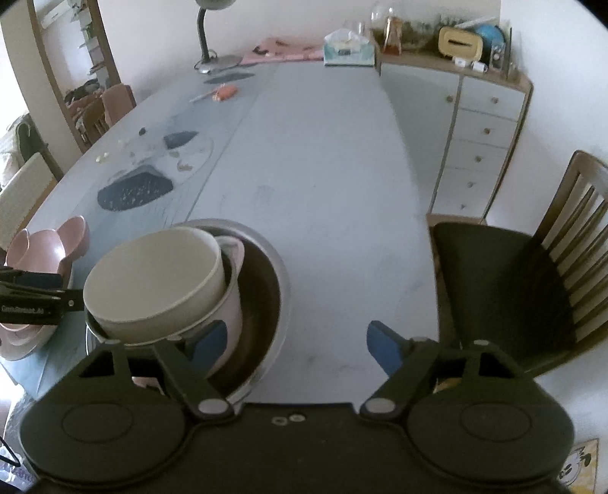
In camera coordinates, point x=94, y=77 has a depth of 97.4 inches.
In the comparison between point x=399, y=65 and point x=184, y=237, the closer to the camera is point x=184, y=237.
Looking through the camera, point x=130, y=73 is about 41.9 inches away.
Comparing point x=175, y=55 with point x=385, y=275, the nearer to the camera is point x=385, y=275.
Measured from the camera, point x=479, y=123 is 32.0 inches away.
